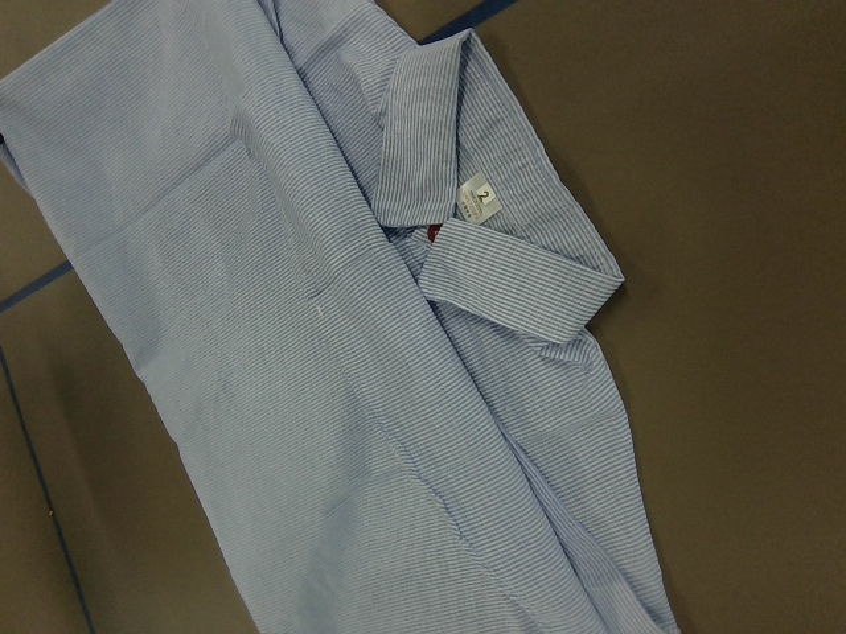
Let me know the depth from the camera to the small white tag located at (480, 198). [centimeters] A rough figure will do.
about 34 centimeters
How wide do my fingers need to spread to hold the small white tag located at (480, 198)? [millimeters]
about 22 millimeters
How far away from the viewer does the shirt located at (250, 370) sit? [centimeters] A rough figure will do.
about 44 centimeters
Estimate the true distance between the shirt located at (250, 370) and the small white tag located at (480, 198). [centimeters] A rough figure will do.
about 21 centimeters
